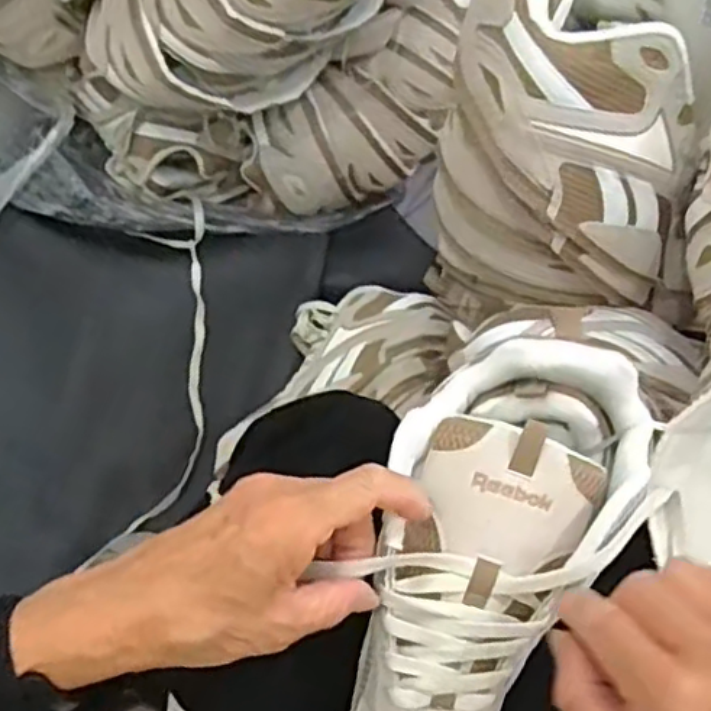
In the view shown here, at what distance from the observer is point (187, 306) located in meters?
0.773

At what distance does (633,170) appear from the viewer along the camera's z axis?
18.43 inches

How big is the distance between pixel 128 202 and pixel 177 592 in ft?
1.900

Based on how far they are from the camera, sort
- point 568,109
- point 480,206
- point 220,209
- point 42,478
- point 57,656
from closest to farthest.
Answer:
point 57,656
point 568,109
point 480,206
point 42,478
point 220,209

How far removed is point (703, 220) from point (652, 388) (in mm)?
103

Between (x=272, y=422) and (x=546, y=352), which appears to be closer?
(x=546, y=352)

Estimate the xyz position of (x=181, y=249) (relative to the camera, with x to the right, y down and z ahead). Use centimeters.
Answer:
(-15.7, -9.5, 78.6)

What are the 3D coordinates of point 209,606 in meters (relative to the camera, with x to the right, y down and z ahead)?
(-0.052, 0.091, 0.294)

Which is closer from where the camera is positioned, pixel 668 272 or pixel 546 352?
pixel 546 352

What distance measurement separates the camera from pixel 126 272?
0.774 m

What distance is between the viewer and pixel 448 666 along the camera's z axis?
0.353 metres

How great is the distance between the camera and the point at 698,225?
0.471 m

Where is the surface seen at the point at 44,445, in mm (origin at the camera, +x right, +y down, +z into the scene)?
(-272, 82, 751)

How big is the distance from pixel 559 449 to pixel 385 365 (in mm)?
299

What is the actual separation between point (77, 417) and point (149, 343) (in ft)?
0.300

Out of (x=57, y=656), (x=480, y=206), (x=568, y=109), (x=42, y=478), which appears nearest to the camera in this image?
(x=57, y=656)

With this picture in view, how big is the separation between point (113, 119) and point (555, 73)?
0.485m

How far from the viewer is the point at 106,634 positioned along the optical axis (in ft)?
0.963

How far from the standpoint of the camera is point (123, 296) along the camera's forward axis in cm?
77.2

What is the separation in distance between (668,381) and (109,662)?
356 millimetres

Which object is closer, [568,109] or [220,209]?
[568,109]

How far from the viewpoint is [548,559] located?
1.172 feet

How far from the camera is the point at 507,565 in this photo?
352 millimetres
